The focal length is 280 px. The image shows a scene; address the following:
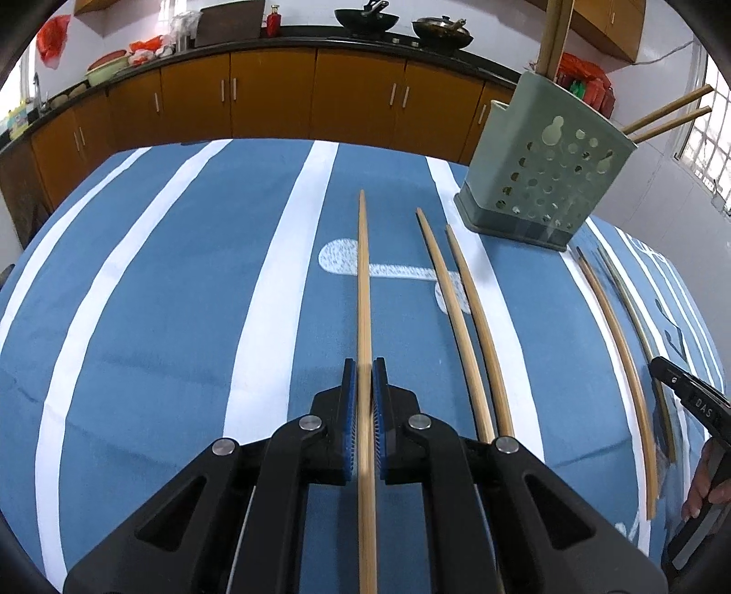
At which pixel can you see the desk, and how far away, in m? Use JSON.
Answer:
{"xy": [160, 297], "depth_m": 0.138}

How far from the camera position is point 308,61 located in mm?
865

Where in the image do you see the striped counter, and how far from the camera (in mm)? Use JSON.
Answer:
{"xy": [160, 320], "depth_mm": 129}

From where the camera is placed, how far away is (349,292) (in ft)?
0.537

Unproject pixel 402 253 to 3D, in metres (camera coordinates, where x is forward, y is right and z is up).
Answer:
(0.192, 0.026, 0.030)

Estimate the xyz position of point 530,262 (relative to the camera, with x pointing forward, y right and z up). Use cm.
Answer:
(21.8, 14.7, 3.1)

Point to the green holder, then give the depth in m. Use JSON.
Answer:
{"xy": [544, 174], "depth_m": 0.177}

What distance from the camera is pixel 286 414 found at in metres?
0.115

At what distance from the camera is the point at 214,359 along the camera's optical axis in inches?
4.85

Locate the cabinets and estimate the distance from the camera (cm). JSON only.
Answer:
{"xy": [274, 92], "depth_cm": 96.0}

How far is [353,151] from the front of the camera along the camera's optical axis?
0.947ft

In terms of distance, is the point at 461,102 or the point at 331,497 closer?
the point at 331,497

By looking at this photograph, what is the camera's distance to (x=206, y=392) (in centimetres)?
11.2

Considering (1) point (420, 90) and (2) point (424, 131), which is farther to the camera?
(2) point (424, 131)

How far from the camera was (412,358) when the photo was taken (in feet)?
0.469

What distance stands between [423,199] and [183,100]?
1395 millimetres

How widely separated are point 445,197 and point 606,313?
0.197m

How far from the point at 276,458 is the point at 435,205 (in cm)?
23.6

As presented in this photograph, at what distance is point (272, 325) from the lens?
5.58 inches

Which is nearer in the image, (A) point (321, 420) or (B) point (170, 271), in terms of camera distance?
(A) point (321, 420)

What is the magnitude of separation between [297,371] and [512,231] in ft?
0.709
